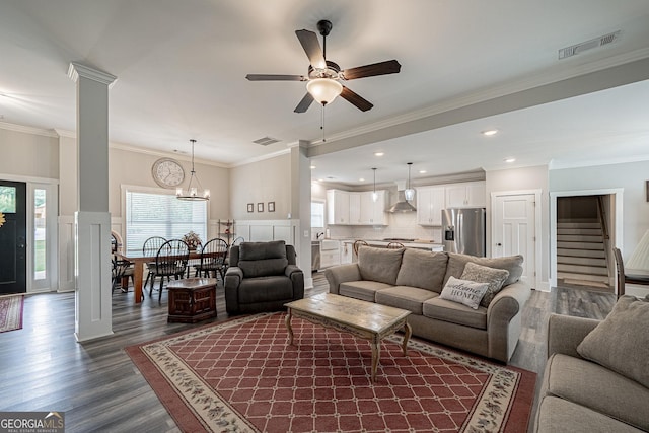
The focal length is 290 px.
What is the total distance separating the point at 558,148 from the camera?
15.9 ft

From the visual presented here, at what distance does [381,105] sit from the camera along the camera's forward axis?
3.82 meters

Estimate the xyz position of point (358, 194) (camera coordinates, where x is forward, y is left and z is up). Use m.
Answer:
(9.19, -1.08, 0.71)

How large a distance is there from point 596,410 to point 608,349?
0.49 meters

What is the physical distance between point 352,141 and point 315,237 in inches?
158

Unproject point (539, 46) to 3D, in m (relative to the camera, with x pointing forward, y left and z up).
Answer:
(2.53, -1.89, 1.50)

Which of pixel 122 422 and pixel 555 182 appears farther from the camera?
pixel 555 182

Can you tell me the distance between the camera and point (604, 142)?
4.53m

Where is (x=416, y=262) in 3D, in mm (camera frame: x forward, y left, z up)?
(3828, -1220, -607)

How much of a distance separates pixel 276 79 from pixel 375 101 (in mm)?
1757

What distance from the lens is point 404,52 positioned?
2.66 m

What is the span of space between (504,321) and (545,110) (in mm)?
2378

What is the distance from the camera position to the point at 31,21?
233 centimetres

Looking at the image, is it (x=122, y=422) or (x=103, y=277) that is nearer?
(x=122, y=422)

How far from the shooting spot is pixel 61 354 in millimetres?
2736

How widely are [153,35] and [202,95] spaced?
1.11 meters

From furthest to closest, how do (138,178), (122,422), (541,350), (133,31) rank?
(138,178)
(541,350)
(133,31)
(122,422)

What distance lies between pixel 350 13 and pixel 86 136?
2954 millimetres

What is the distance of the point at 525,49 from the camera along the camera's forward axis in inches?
101

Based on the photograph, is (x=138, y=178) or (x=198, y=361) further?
(x=138, y=178)

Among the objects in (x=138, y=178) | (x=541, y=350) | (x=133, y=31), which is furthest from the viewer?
(x=138, y=178)

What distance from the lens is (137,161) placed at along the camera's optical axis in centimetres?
612

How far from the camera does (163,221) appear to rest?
21.4ft
